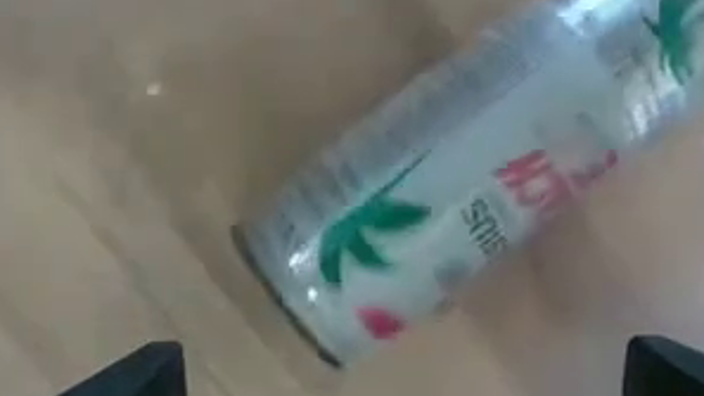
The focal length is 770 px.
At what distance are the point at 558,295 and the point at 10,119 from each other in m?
0.196

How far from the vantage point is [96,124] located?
24.9 cm

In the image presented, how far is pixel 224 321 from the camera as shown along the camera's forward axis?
0.264 meters

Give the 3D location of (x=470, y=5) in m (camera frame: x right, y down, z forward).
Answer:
(0.039, -0.063, 0.260)

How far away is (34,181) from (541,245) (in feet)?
0.570

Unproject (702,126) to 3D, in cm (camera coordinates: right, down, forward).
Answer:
(12.6, -2.5, 27.8)

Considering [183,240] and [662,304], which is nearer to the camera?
[183,240]

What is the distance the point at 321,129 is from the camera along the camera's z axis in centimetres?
25.9

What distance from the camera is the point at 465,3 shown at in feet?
0.852

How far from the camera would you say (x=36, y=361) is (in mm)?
257

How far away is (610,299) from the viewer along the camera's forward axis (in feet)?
0.930

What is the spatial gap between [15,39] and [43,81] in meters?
0.015

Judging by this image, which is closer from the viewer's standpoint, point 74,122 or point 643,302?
point 74,122

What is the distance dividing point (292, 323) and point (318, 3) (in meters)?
0.106

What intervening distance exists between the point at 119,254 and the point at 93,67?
6.1 centimetres

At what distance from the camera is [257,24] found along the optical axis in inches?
9.90

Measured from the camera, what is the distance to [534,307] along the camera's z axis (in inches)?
11.01

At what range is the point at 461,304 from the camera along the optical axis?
0.275m

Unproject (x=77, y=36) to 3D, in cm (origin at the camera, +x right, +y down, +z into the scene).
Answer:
(-8.6, -5.0, 24.4)

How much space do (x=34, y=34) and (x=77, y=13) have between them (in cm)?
1.5
